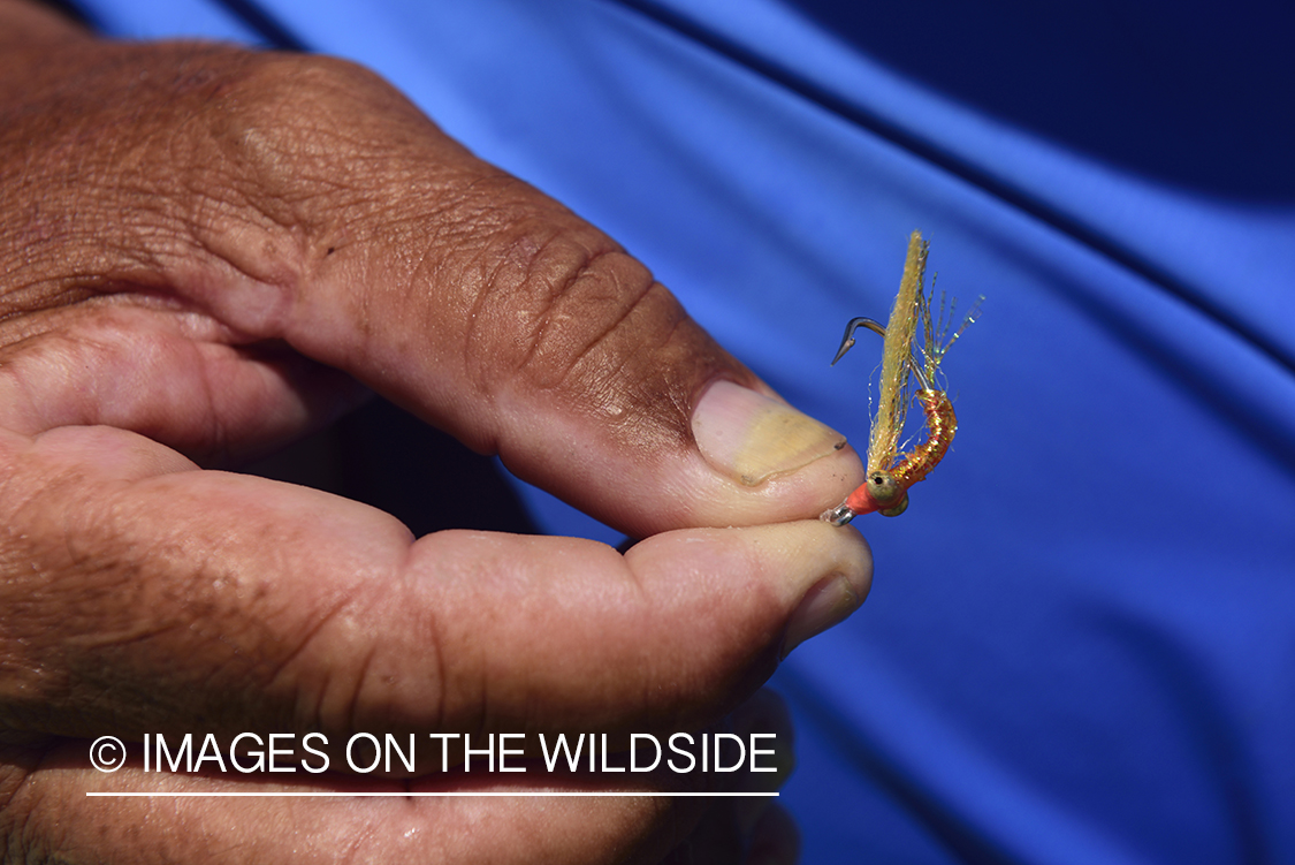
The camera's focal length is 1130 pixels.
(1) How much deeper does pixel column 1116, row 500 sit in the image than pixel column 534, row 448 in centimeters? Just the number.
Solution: 3.6
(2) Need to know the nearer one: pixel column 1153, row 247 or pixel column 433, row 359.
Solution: pixel column 433, row 359
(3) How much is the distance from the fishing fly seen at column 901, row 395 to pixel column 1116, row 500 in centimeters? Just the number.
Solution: 4.4
